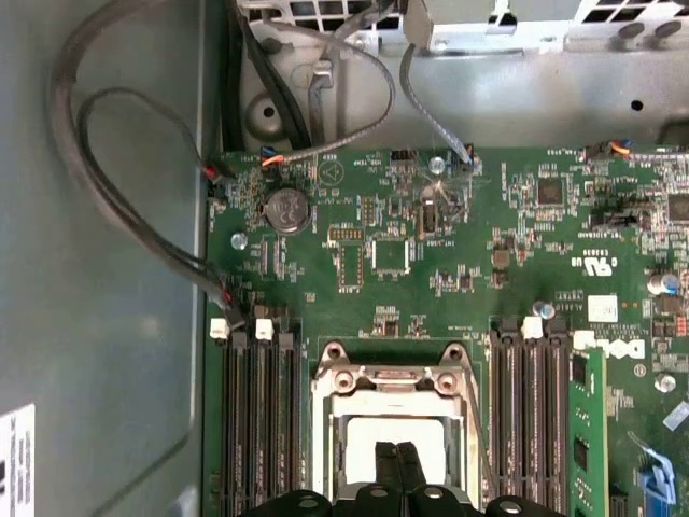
The camera sees the cpu cover at 393,379 at a depth of 18.5 cm.
The camera sees point 528,115 at a depth of 20.8 cm.
The camera sees point 648,73 at a depth of 20.5 cm.
